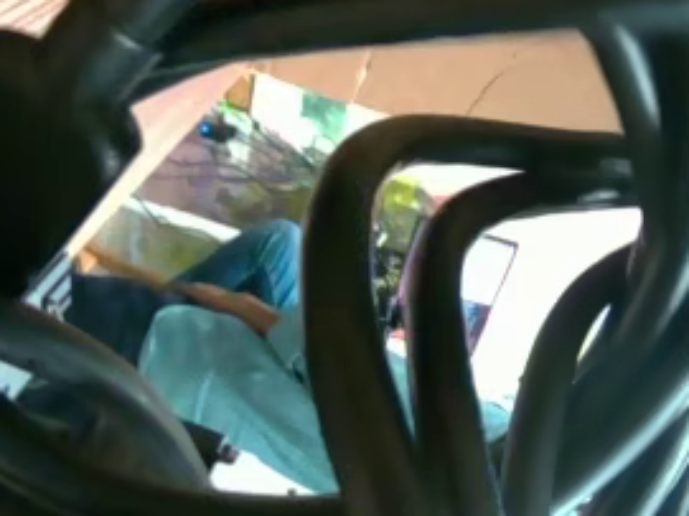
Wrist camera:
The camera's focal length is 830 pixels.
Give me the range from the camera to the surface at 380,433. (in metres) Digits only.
0.077
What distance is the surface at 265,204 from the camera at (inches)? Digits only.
101.0
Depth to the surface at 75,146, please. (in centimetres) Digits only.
9.6
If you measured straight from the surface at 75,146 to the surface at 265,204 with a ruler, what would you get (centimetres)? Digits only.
248.2
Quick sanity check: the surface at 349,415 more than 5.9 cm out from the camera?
Yes
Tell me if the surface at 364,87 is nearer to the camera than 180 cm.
Yes
